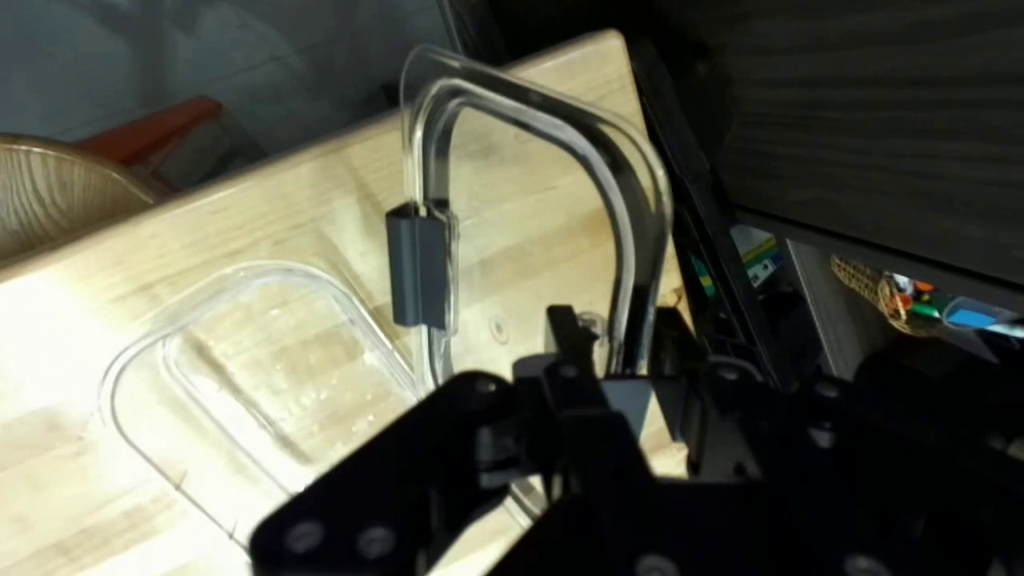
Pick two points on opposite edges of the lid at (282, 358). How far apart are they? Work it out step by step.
Actual size ≈ 15.3 cm
Opposite edges: (153, 468), (355, 298)
Size in the image = sqrt((355 - 153)^2 + (468 - 298)^2) = 264 px
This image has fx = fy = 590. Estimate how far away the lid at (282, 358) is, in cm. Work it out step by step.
Distance = focal length * actual size / size in the image = 590 * 15.3 / 264 = 34.2 cm
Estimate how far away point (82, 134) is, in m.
1.08
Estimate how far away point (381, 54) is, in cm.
115.8
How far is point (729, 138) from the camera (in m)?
0.67
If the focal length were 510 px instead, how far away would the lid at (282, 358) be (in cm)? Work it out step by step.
Distance = focal length * actual size / size in the image = 510 * 15.3 / 264 = 29.6 cm
